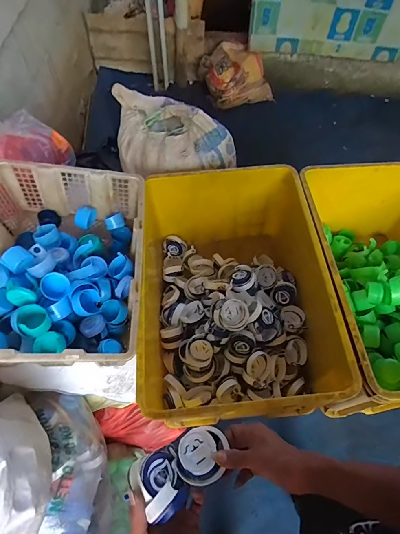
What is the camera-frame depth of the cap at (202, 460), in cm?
43.4
